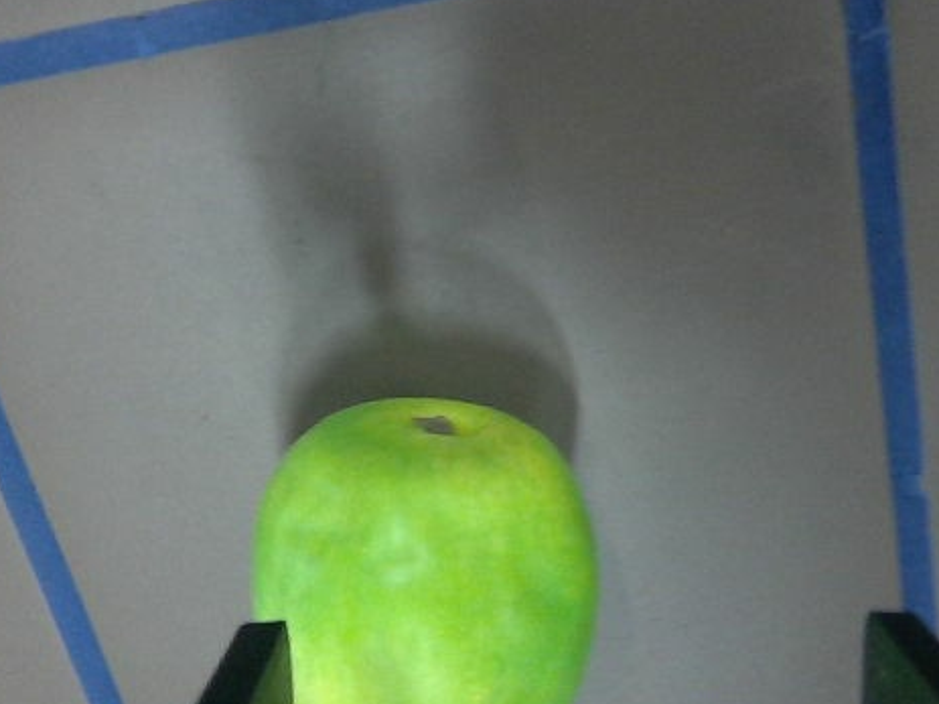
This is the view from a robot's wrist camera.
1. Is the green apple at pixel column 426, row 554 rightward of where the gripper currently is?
No.
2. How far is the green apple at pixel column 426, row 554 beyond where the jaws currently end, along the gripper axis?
36 mm.
